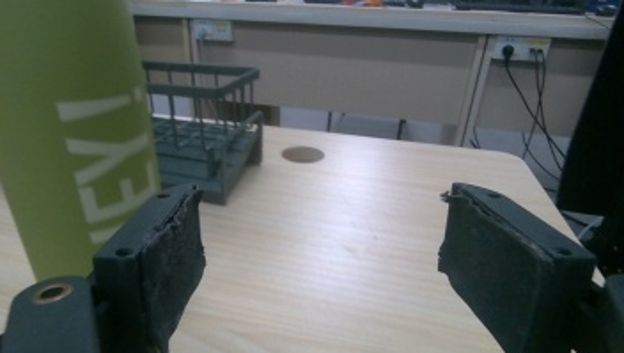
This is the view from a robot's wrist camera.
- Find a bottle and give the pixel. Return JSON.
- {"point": [59, 119]}
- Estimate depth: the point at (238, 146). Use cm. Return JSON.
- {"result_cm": 37.8}
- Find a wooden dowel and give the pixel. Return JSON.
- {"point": null}
